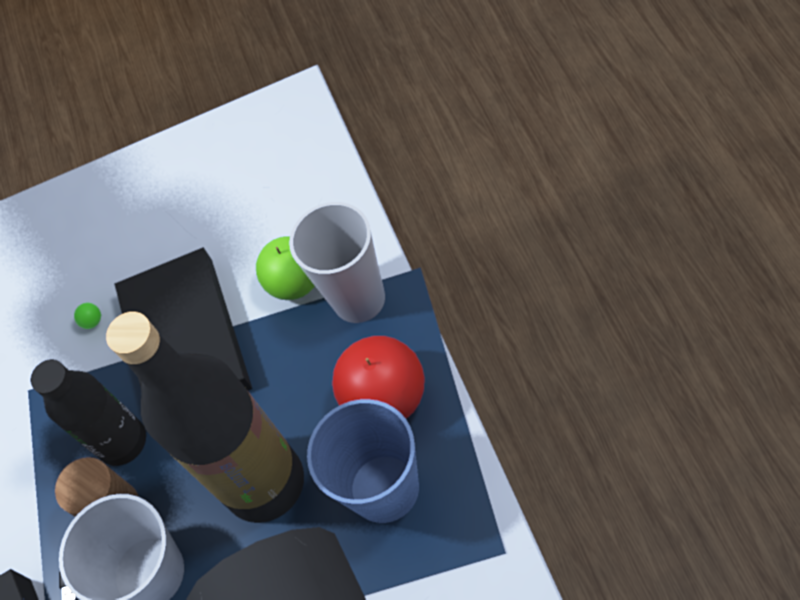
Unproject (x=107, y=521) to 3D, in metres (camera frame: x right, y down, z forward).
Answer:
(-0.247, 0.187, 0.948)

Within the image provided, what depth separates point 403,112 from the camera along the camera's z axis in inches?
83.95

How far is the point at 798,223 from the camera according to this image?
186.9 centimetres

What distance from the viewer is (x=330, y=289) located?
98.0cm

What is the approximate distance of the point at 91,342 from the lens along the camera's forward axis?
109.9 cm

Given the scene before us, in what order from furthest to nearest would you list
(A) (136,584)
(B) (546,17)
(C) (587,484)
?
(B) (546,17), (C) (587,484), (A) (136,584)

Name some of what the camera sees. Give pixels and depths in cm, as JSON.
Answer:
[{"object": "ball", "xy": [87, 315], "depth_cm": 108.6}, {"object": "cup", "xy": [366, 459], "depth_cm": 97.6}]

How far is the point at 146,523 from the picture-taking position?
3.146 feet

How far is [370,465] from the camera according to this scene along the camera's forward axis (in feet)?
3.21

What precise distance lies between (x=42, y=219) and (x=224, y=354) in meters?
0.30

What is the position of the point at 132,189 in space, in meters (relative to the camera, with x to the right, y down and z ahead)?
(-0.281, -0.116, 1.178)

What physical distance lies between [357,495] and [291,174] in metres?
0.35

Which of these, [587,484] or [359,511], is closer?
[359,511]

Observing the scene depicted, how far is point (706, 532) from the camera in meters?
1.66

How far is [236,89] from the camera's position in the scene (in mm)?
2238

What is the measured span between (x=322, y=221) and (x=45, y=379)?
0.27 meters

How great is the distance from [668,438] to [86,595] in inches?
42.21

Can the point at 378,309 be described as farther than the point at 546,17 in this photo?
No
